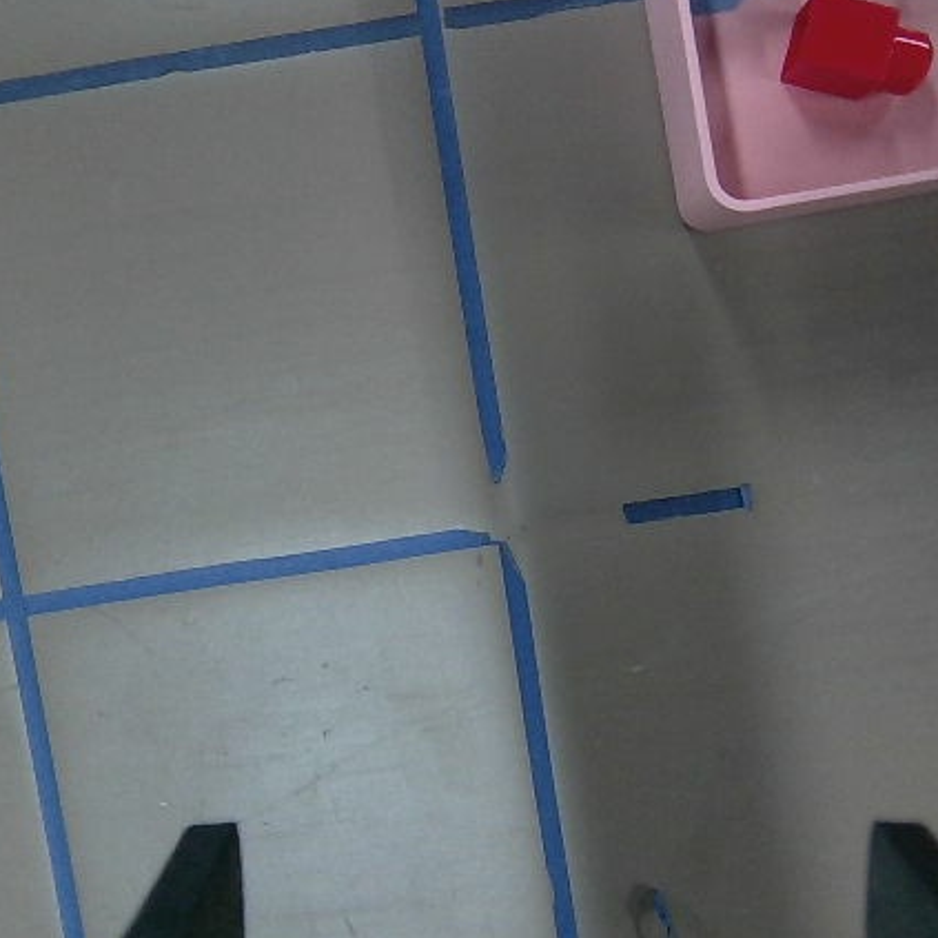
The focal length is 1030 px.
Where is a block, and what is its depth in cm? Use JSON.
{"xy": [854, 49], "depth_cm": 43.7}
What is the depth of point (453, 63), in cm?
47.3
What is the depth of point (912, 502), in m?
0.483
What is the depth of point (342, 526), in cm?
48.9
